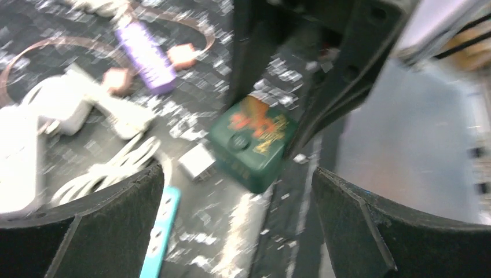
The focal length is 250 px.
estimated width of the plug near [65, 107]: 7 centimeters.
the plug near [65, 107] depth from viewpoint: 38 centimeters.
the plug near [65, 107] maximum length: 10 centimeters.
